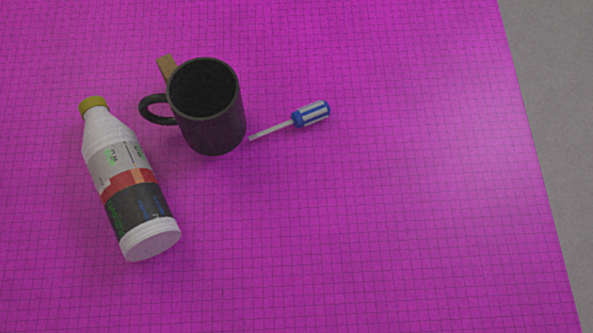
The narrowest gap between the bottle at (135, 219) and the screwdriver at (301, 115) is 0.108 m.
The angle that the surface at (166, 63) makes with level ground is 1°.
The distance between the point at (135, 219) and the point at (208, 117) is 0.119 m.
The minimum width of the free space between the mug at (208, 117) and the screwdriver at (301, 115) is 0.007 m.
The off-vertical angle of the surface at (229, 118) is 0°.
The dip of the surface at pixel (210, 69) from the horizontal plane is 90°.
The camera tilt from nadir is 22°.
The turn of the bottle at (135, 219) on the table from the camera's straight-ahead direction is 28°.
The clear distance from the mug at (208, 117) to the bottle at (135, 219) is 0.017 m.
